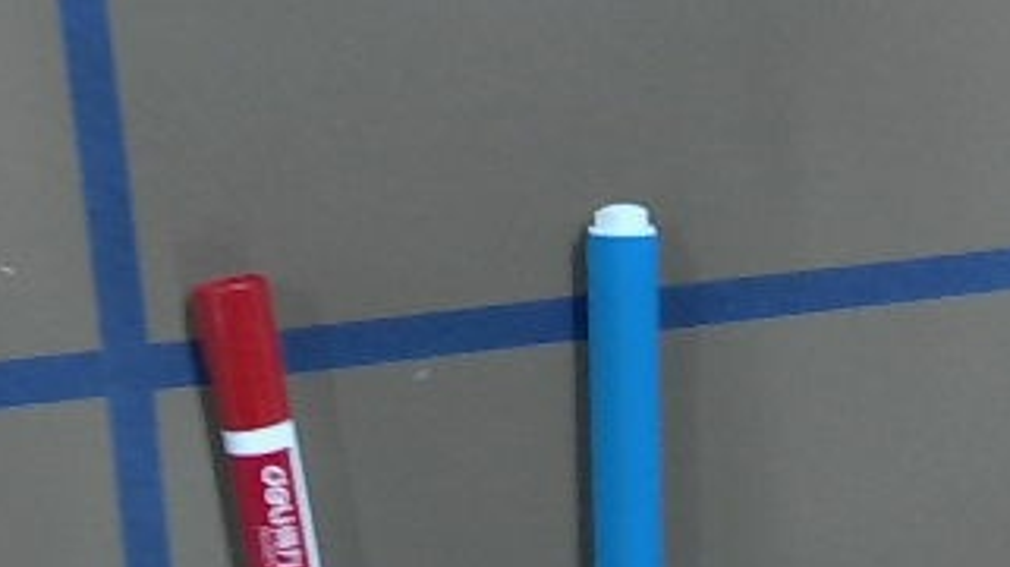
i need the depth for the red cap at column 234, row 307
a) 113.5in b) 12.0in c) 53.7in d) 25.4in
b

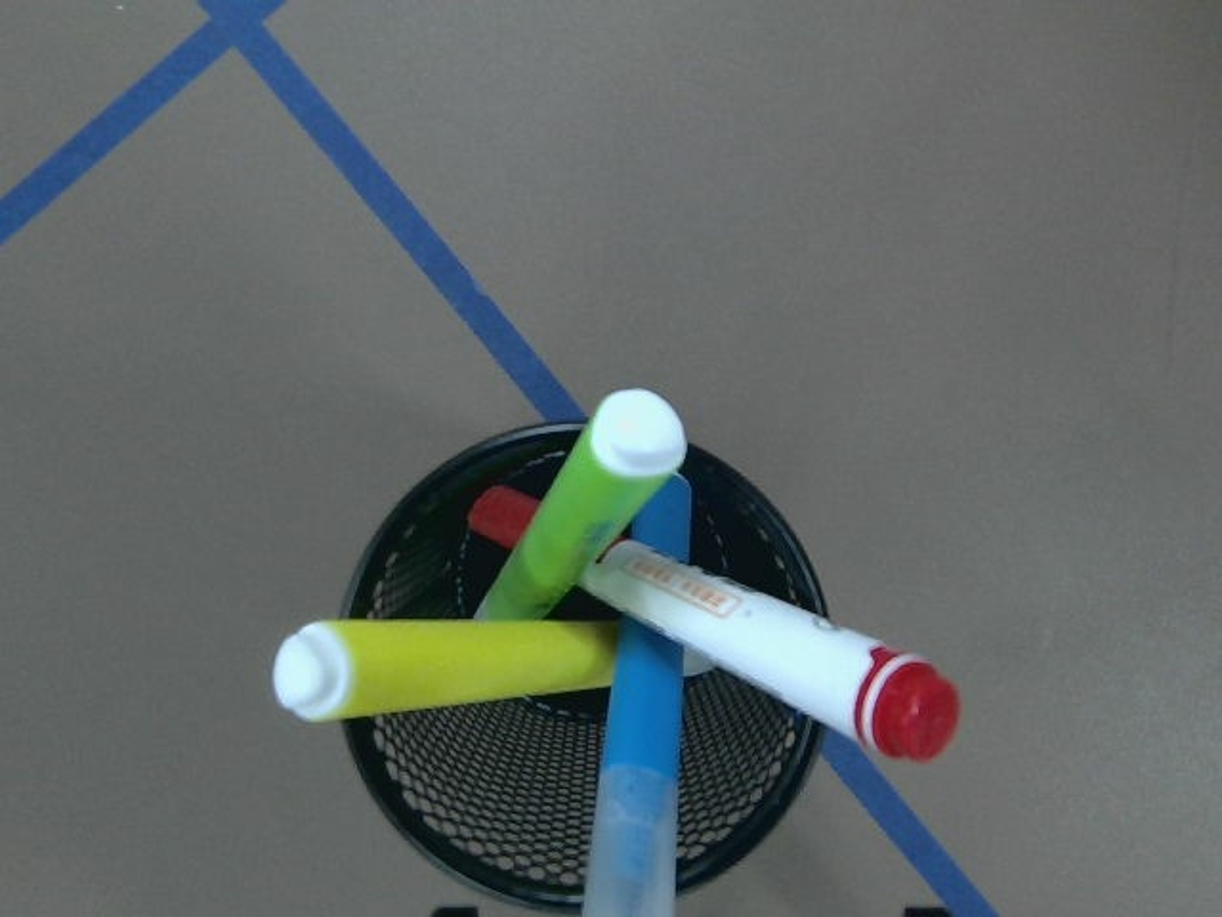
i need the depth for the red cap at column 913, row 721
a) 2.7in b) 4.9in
b

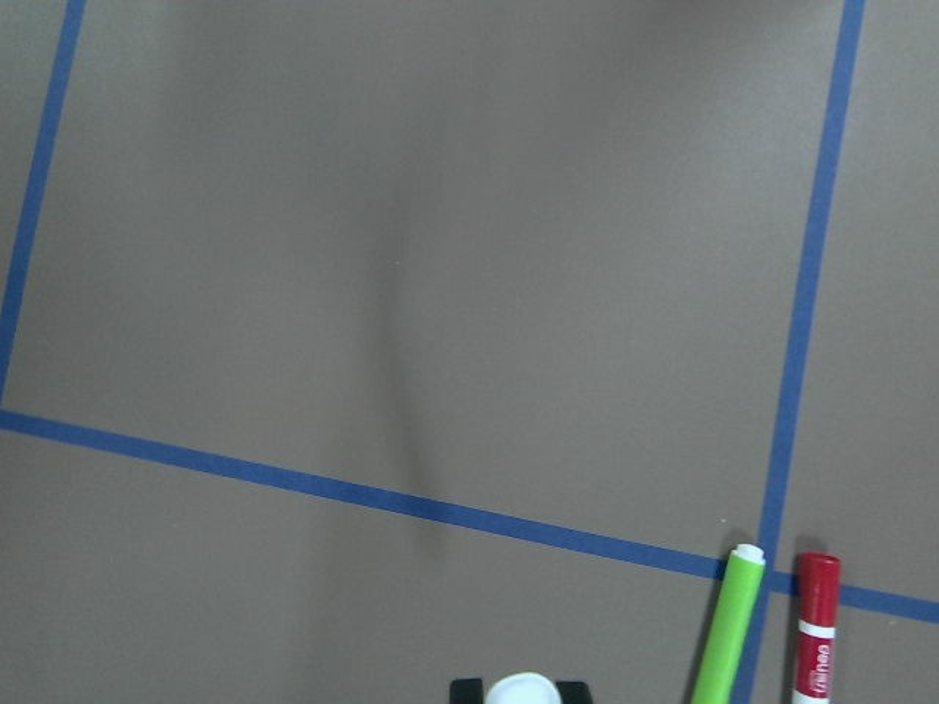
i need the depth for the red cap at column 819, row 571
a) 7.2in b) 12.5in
b

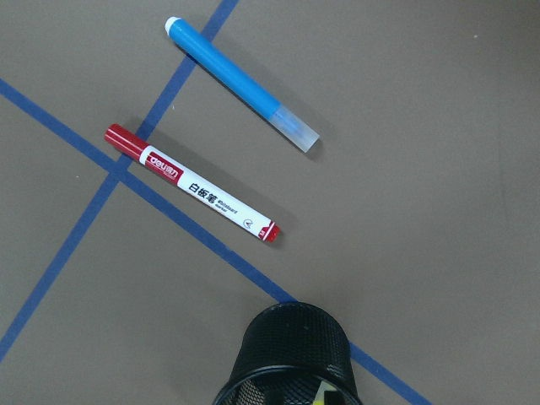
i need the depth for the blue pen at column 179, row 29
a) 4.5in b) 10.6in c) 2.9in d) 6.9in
b

